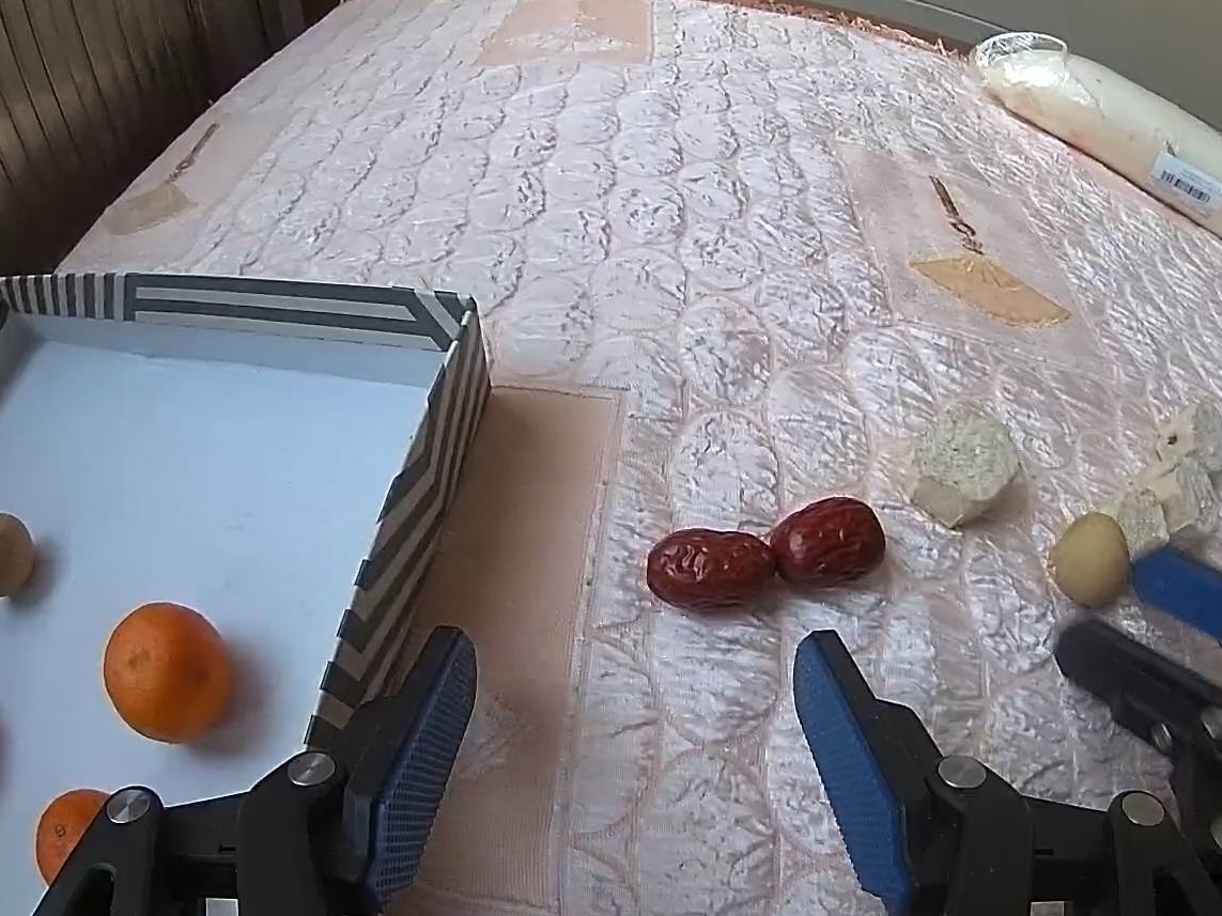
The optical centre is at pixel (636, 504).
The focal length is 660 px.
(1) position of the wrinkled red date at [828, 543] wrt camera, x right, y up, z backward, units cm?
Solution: (4.5, -1.3, -14.7)
